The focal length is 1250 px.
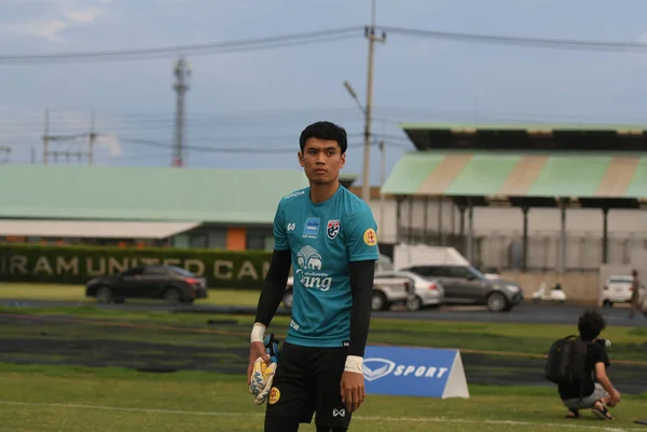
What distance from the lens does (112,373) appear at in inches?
755

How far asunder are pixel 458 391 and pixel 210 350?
30.0 ft

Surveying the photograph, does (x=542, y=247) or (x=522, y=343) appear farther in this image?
(x=542, y=247)

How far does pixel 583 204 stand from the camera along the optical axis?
70125 mm

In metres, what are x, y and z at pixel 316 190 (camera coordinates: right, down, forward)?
(-0.04, -0.13, 6.65)

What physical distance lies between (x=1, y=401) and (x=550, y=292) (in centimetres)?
5023

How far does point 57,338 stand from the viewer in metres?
26.4

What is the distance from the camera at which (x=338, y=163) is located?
661 centimetres

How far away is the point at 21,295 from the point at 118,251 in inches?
536

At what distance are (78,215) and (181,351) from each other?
55.2 meters

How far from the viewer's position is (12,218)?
77.5m

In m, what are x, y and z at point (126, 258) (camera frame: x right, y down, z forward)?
(-10.49, 2.27, 66.88)

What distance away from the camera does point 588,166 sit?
6731cm

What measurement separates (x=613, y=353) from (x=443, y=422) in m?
14.3

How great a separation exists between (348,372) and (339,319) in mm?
328

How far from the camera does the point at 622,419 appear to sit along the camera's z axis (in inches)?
524

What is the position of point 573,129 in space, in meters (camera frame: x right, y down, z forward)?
(13.79, -4.80, 69.31)

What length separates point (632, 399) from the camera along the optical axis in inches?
666

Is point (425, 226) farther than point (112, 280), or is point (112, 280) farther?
point (425, 226)

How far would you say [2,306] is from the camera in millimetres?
40156

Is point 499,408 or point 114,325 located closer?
point 499,408

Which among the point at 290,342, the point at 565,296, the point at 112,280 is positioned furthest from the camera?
the point at 565,296

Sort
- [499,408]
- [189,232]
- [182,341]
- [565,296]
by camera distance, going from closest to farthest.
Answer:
1. [499,408]
2. [182,341]
3. [565,296]
4. [189,232]
